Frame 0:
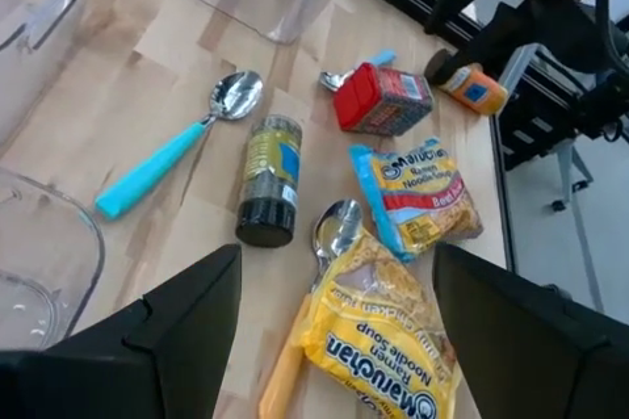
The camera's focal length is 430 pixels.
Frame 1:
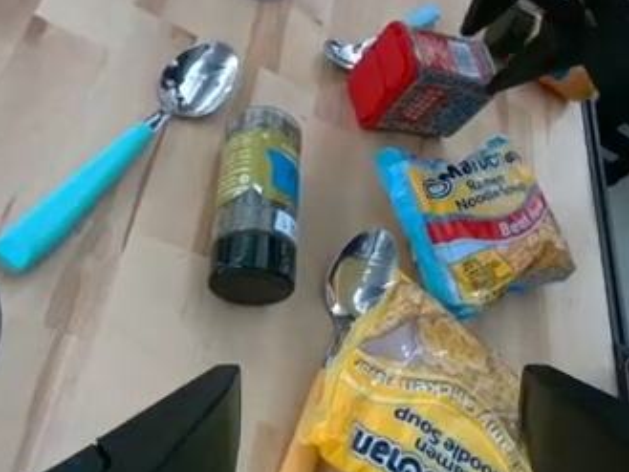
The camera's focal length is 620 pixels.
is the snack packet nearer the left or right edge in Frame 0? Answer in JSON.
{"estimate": "right"}
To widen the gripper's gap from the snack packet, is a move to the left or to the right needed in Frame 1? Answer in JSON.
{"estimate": "left"}
